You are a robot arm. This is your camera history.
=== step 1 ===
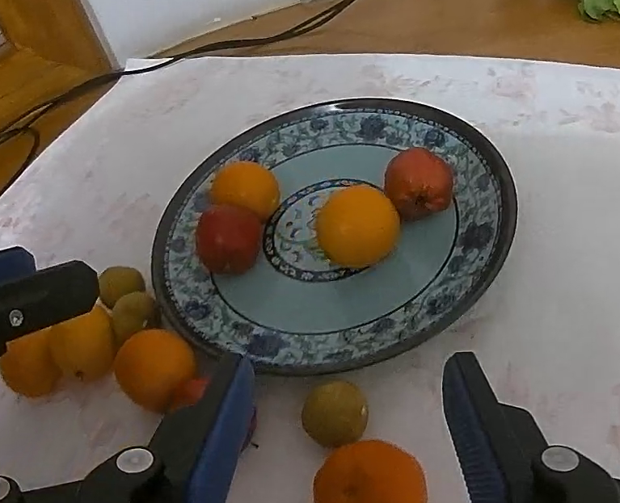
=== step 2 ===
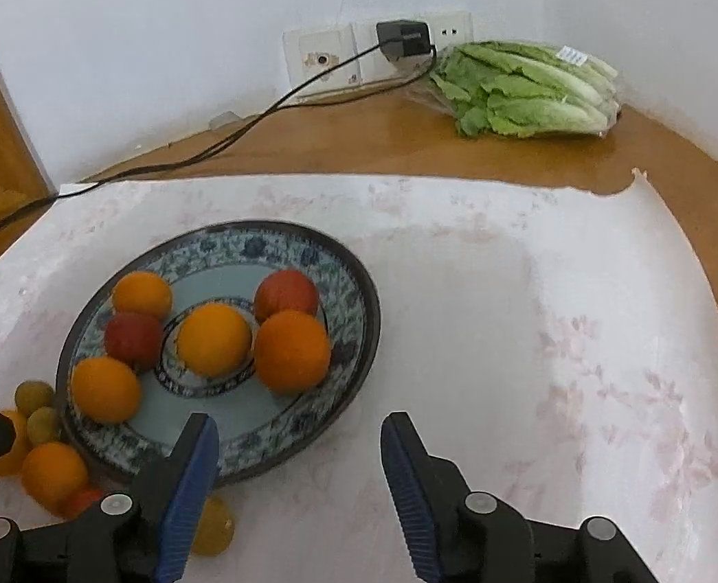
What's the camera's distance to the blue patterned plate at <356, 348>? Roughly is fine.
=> 8 in.
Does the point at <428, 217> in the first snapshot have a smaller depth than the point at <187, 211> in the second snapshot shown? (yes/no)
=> Yes.
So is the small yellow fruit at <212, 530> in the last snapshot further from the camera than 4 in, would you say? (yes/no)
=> Yes.
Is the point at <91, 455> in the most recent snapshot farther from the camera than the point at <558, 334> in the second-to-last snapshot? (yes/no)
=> No.
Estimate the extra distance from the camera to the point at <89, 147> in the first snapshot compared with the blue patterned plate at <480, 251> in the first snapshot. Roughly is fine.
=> 7 in.
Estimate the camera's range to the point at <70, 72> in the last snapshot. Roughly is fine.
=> 14 in.
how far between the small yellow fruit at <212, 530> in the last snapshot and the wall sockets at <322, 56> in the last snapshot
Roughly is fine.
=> 20 in.
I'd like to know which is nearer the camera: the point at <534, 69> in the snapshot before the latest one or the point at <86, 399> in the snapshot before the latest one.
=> The point at <86, 399> in the snapshot before the latest one.
